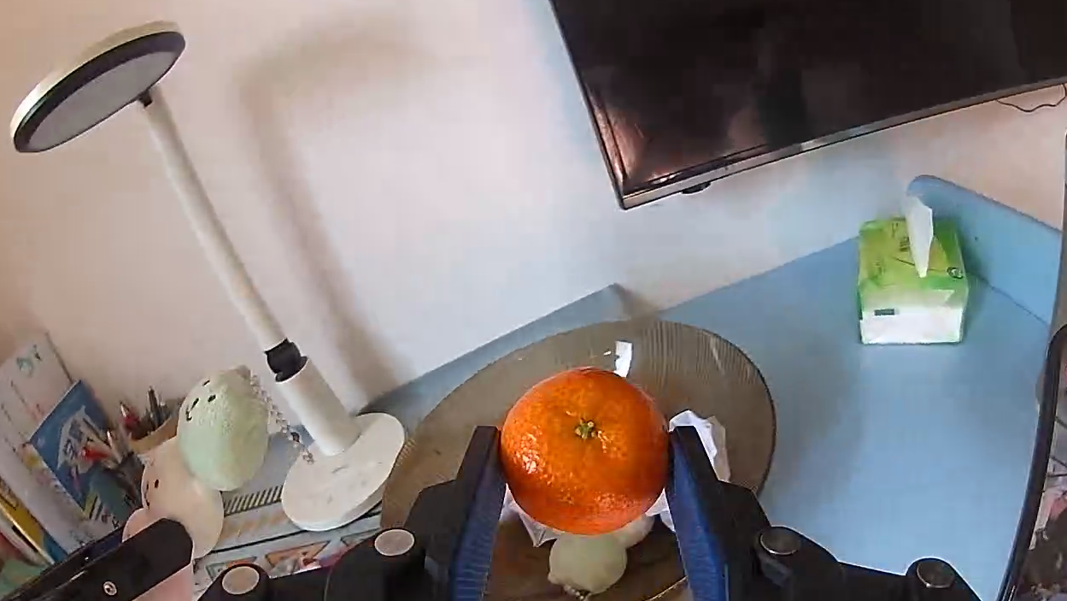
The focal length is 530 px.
<question>Wedging a spacer between the orange at pixel (584, 438) and the white desk lamp, should it be placed just right or left of the white desk lamp in the image?</question>
<answer>Right.</answer>
<question>If you numbered the white desk lamp and the orange at pixel (584, 438) from right to left, which would get number 1: the white desk lamp or the orange at pixel (584, 438)?</question>
<answer>The orange.</answer>
